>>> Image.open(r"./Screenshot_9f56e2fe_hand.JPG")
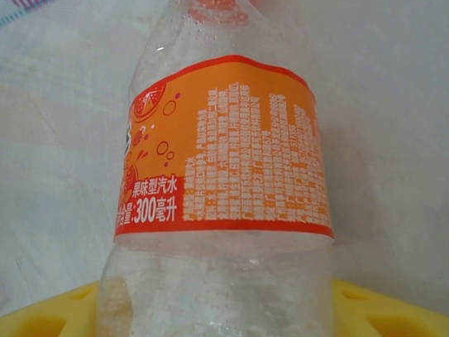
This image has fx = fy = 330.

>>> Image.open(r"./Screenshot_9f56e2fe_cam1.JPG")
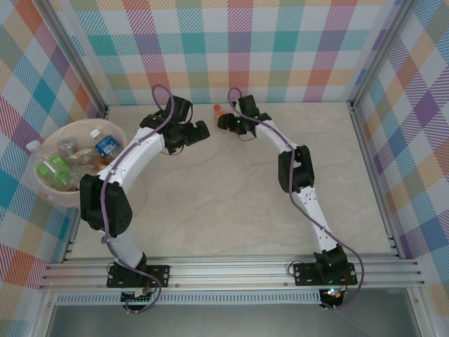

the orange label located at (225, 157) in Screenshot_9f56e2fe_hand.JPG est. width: 2.0 inches
